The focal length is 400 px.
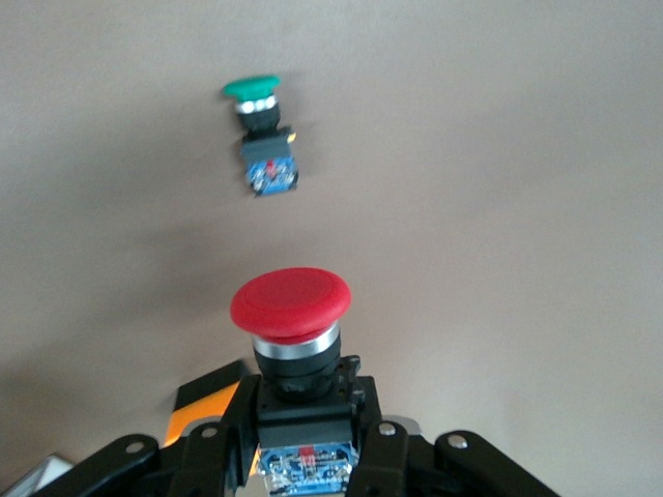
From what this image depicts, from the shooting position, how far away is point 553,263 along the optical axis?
0.406 meters

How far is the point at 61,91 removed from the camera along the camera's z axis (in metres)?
0.264

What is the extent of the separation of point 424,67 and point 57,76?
25.3cm

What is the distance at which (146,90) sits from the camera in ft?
0.897

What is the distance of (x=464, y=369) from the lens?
0.450 meters

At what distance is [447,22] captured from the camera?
289mm

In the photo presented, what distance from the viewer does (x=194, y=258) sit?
0.332m

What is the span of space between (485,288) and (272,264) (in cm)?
21.5

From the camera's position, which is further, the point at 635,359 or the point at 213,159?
the point at 635,359

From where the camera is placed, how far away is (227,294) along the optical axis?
353 millimetres

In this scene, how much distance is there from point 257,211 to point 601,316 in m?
0.402

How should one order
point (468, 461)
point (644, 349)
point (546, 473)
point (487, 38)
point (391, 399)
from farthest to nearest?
point (546, 473) > point (644, 349) > point (391, 399) > point (487, 38) > point (468, 461)

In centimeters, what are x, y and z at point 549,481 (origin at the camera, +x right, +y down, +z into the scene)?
(31.9, 34.3, 58.7)

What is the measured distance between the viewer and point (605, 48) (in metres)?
0.318

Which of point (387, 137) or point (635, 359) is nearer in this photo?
point (387, 137)

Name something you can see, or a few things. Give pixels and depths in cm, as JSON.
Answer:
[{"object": "red cap", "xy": [291, 303], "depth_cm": 12.7}]

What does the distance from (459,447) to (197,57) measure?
0.277 m

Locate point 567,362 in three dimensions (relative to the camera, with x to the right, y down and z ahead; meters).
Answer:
(0.280, 0.135, 0.477)
